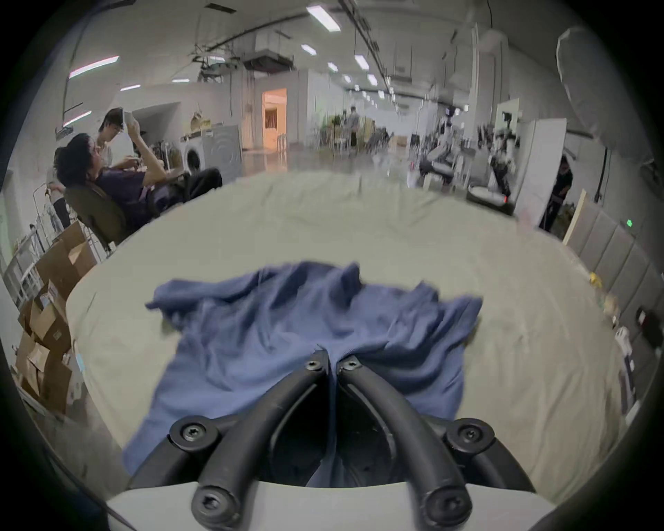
The point at (x=488, y=369) to the point at (x=294, y=162), how far in metres? Answer: 4.90 meters
Which is the more faraway one, the point at (x=488, y=369) or the point at (x=427, y=165)? Answer: the point at (x=427, y=165)
So how far away from us is the point at (x=230, y=167) in this picture in metres? Answer: 2.05 meters
How far into the scene is the point at (x=479, y=178), counting from the camera in metres? Answer: 3.27 meters
Quick one: depth of the point at (x=294, y=189) in metres? Answer: 0.70 meters
Tell me if the point at (x=188, y=121) is farther away than the point at (x=294, y=162). Answer: no
